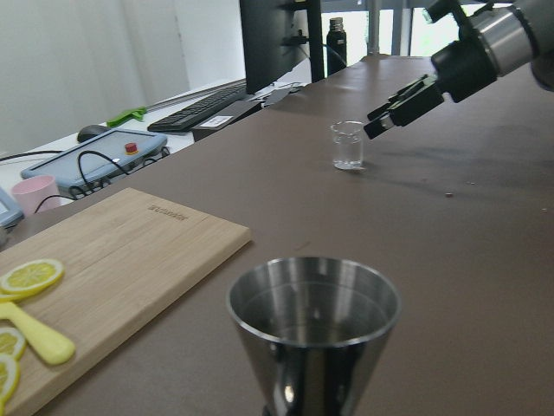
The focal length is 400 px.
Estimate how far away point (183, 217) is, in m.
0.498
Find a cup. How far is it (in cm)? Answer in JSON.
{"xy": [31, 191], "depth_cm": 73.1}
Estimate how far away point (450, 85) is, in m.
0.505
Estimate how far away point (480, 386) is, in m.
0.283
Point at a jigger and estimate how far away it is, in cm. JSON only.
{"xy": [316, 318], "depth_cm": 13.7}
